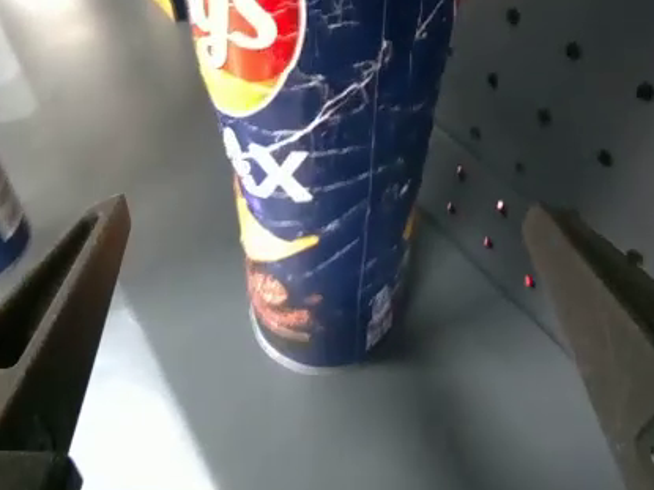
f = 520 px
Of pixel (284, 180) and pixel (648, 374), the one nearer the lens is pixel (648, 374).
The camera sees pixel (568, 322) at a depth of 10.7 centimeters.
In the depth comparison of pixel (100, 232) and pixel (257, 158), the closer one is pixel (100, 232).
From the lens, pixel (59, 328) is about 8.3 centimeters away.
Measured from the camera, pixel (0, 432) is 6.6 centimeters away.
